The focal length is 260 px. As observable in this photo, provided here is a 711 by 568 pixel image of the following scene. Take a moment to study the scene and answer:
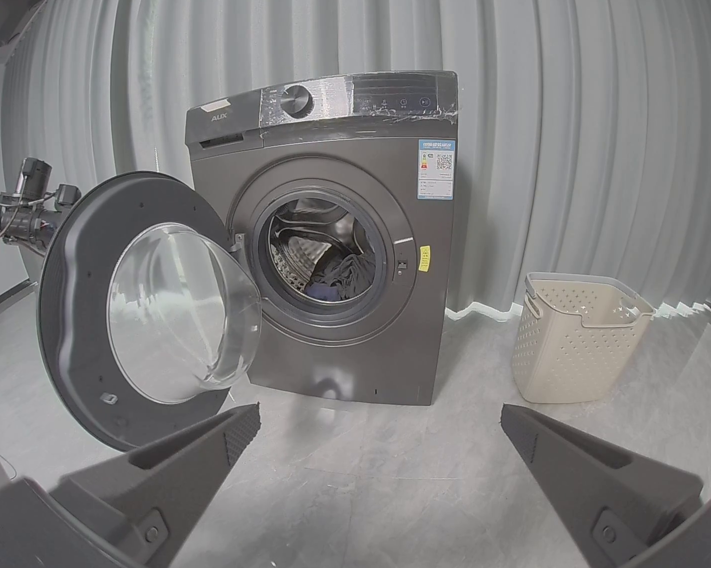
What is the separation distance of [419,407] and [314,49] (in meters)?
1.30

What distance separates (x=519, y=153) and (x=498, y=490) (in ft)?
3.67

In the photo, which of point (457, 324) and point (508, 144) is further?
point (457, 324)

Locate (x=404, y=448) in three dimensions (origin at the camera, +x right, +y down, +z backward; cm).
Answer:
(12.5, 43.8, -60.9)

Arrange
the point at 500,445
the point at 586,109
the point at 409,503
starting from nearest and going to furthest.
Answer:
the point at 409,503 < the point at 500,445 < the point at 586,109

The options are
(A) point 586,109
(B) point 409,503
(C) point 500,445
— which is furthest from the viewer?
(A) point 586,109

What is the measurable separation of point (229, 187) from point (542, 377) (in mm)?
957

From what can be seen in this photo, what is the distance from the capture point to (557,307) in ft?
2.43

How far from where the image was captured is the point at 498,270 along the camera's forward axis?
1.07 m

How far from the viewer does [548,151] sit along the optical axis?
799mm

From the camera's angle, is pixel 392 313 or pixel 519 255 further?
pixel 519 255

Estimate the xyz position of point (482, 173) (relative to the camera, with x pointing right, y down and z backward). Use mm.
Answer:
(494, -434, -894)

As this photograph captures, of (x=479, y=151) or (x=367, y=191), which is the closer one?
(x=367, y=191)

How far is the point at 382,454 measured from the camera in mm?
600

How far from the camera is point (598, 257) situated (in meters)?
0.93

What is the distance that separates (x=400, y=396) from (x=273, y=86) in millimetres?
822

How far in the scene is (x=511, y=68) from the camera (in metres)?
0.69

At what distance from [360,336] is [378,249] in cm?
23.0

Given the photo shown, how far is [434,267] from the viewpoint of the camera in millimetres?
516

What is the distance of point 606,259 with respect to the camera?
0.92 metres

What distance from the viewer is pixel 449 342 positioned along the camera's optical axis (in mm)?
997

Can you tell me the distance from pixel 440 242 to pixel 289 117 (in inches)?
15.06

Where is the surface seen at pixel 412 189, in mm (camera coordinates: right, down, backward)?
(106, -176, -458)
